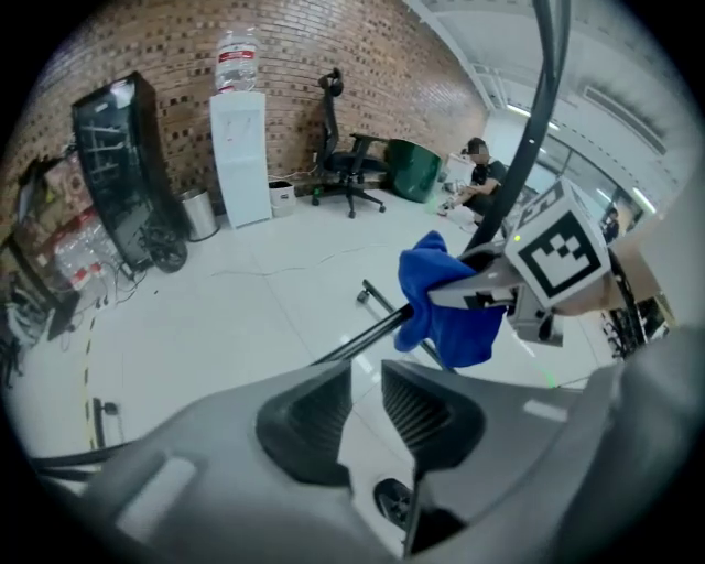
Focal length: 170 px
1. For this image, is the camera closer to point (327, 199) or not, when compared with point (433, 296)? (Y/N)
N
2. Find the depth of point (253, 300). (Unit: centimetres) Just the number.
61.6
3. Point to the cloth, then give the depth in centimetres.
(461, 335), 19.7 cm
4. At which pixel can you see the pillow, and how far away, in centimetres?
not in view
